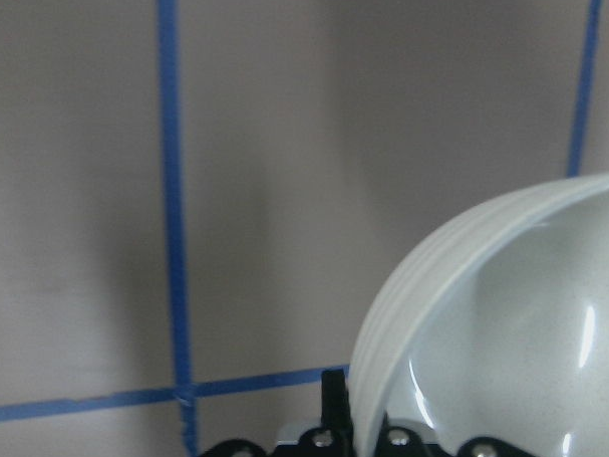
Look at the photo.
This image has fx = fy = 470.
The camera sees the surface at 38,184 at a depth of 9 in.
The camera sees the surface at 554,162 at a depth of 11 in.
The camera sees the surface at 359,24 at a depth of 10 in.
The camera sees the surface at 321,275 at a depth of 11 in.
The camera sees the surface at 409,425 at a depth of 5 in.
